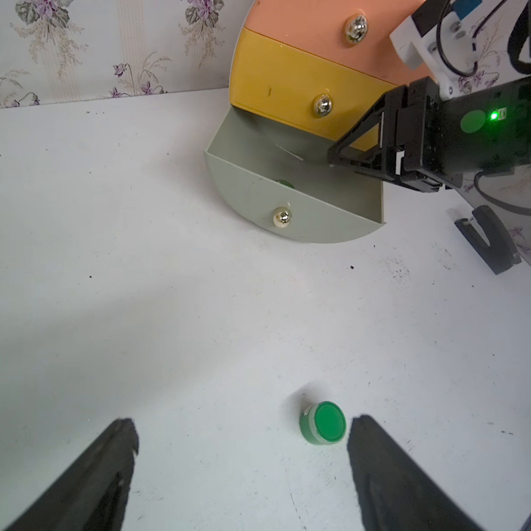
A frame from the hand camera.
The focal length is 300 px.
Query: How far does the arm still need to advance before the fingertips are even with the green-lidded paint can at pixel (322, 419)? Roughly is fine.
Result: Roughly 5 in.
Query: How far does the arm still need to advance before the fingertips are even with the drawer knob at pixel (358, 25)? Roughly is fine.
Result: Roughly 11 in.
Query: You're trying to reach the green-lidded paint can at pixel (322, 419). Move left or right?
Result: Right.
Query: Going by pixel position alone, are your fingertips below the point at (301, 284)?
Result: Yes.
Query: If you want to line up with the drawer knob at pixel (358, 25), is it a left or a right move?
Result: Right.
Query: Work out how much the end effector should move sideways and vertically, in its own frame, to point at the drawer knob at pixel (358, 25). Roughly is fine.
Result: Right: 4 in, up: 6 in.
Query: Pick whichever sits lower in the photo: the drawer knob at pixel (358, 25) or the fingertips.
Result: The fingertips.
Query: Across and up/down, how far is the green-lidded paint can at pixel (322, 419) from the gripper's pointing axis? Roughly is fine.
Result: Right: 3 in, down: 6 in.
